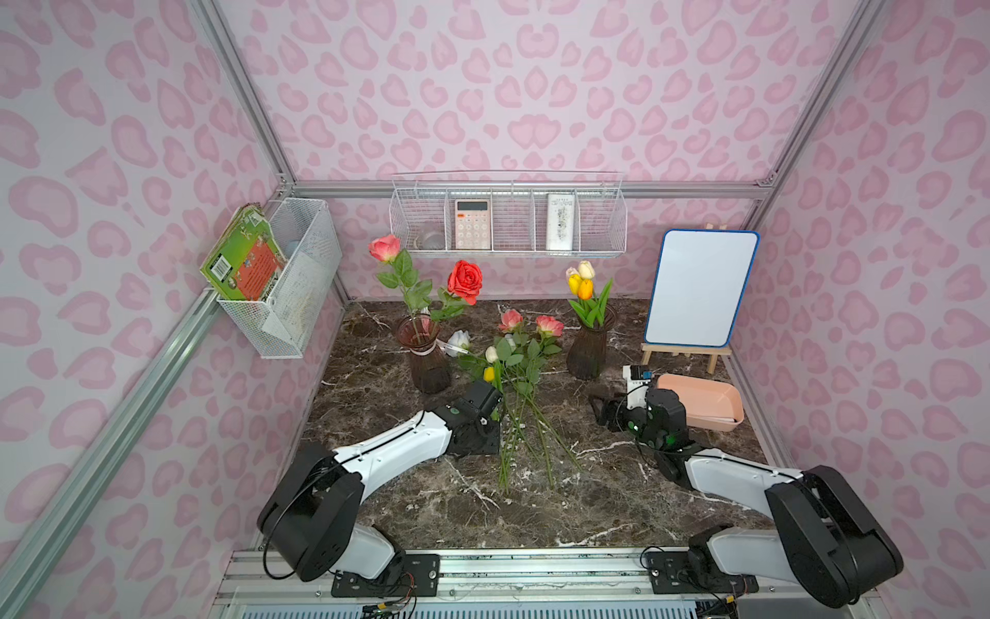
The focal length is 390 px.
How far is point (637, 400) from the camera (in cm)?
80.5
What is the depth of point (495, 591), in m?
0.734
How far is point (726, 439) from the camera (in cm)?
92.6
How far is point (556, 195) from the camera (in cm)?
94.4
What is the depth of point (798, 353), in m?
0.928
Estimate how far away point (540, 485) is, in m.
0.862
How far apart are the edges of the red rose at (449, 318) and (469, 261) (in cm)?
15.9
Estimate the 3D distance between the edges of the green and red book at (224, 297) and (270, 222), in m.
0.184
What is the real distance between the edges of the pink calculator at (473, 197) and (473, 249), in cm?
13.0
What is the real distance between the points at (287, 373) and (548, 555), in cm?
76.0
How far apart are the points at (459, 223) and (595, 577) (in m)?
0.834
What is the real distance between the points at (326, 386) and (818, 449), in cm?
120.5
